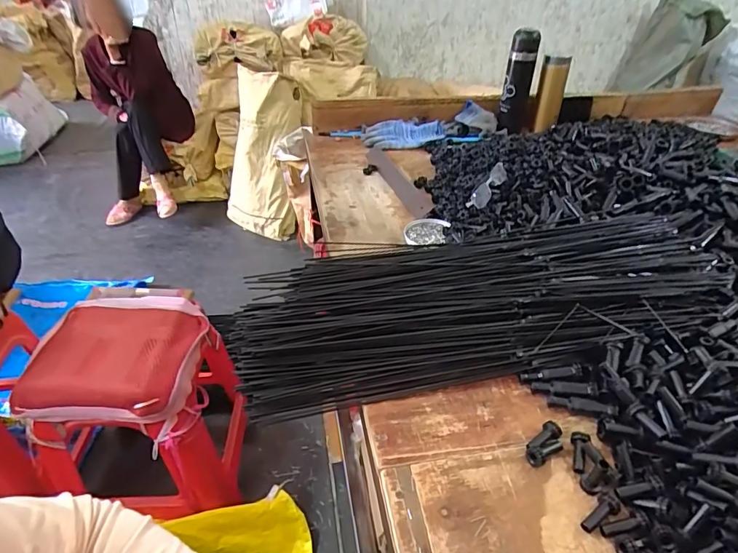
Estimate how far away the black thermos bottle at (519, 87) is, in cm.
111.8
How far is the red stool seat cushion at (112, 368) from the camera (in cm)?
95.2
